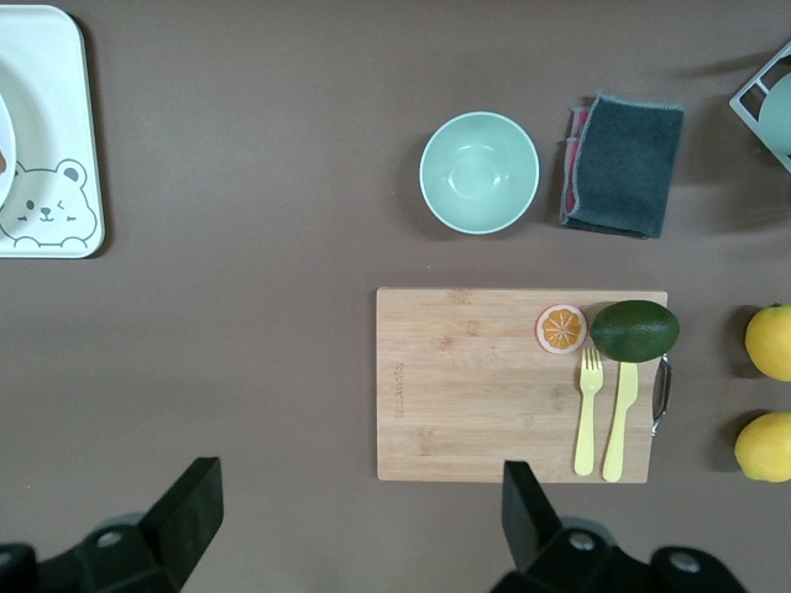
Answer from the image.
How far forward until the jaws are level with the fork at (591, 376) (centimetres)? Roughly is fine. About 37cm along the axis.
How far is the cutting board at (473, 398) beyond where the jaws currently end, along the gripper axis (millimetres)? Something like 392mm.
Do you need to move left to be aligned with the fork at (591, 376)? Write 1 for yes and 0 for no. 0
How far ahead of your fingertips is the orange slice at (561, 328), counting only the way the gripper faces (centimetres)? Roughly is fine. 38cm ahead.
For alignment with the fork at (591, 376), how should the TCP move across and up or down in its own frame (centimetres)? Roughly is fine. To line the gripper up with the fork at (591, 376) in its own frame, it should move 24cm right and 7cm down.
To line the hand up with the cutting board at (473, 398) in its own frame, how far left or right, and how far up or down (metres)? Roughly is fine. It's 0.10m right and 0.10m down in the gripper's frame.
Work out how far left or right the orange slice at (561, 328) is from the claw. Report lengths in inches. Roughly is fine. Roughly 8in right for the orange slice at (561, 328).
